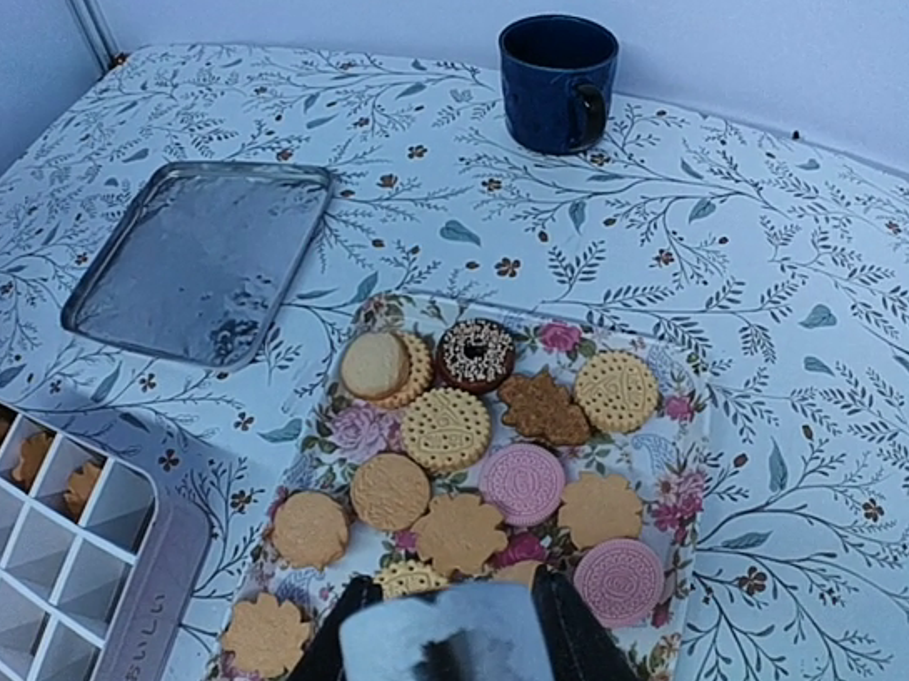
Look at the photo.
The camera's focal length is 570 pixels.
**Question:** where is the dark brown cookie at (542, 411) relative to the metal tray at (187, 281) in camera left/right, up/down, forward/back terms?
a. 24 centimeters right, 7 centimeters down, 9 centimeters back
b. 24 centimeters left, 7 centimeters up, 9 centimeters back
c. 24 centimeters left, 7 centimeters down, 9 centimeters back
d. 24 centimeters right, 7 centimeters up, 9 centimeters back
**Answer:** a

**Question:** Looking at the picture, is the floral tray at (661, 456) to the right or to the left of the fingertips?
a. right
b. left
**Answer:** a

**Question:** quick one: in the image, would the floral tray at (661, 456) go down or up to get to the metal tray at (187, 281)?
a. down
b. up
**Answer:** b

